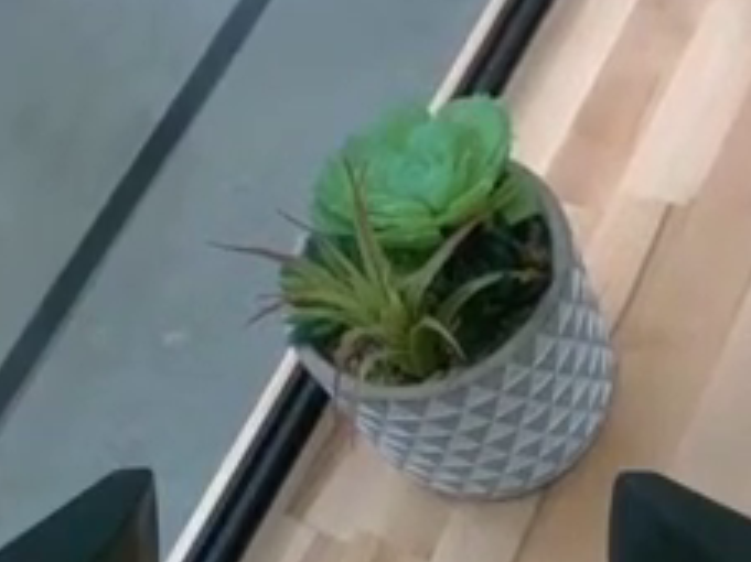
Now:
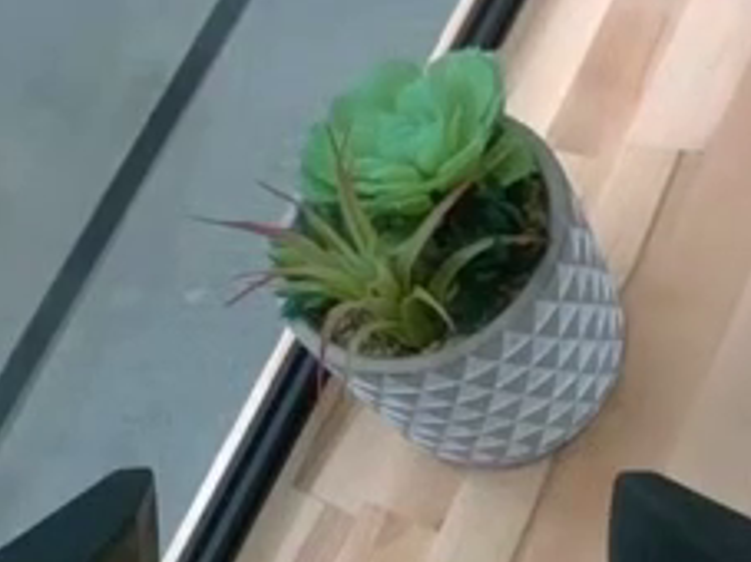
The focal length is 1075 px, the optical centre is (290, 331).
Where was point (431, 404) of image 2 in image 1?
[431, 433]
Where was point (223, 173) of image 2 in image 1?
[205, 218]
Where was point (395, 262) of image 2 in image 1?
[405, 292]
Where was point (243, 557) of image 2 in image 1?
out of view
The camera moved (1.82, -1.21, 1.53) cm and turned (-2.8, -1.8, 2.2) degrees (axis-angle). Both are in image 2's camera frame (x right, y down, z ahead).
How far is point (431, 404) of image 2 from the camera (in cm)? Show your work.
Same point in image 1: (431, 433)
Lens distortion: small
Without the rotation = (431, 433) rotated by (2.8, 1.8, -2.2) degrees = (468, 374)
Disparity in x = 468 - 431 = 37 px
Pixels from centre = 468 - 290 = 178 px
Depth = (focal length × move right - pixels from centre × move ahead) / disparity = (1075 × 1.82 - 178 × 1.53) / 37 = (1956.5 - 272.34) / 37 = 1684.16 / 37 = 45.5 cm
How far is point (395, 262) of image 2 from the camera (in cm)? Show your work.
Same point in image 1: (405, 292)
Lens distortion: small
Without the rotation = (405, 292) rotated by (2.8, 1.8, -2.2) degrees = (437, 234)
Disparity in x = 437 - 395 = 42 px
Pixels from centre = 437 - 290 = 147 px
Depth = (focal length × move right - pixels from centre × move ahead) / disparity = (1075 × 1.82 - 147 × 1.53) / 42 = (1956.5 - 224.91) / 42 = 1731.59 / 42 = 41.2 cm
